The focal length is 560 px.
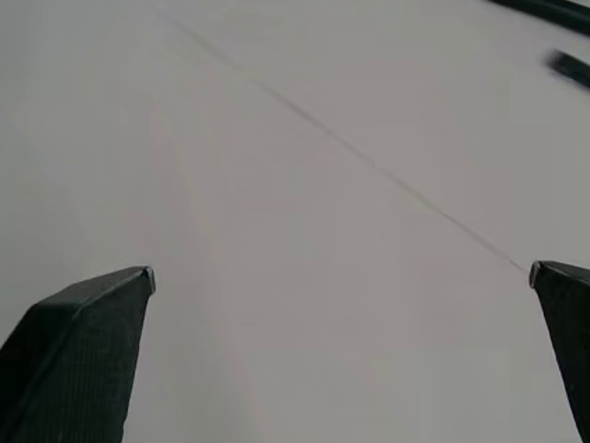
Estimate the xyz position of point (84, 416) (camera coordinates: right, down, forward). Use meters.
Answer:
(-0.027, 0.025, 0.072)

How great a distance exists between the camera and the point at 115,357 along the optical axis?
8.5 centimetres

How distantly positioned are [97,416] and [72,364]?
0.44 inches

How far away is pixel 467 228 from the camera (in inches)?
12.19

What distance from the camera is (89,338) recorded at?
75 millimetres

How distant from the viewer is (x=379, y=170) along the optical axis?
0.34 m

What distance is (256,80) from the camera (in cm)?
38.0

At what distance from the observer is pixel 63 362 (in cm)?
6.8

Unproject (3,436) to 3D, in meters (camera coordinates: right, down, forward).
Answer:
(-0.030, 0.022, 0.057)

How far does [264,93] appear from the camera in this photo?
14.73 inches

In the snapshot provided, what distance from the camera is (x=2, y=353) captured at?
6.7 cm

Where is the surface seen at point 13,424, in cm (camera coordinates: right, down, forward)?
(-2.9, 2.1, 5.8)

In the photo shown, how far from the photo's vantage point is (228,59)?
1.280 ft
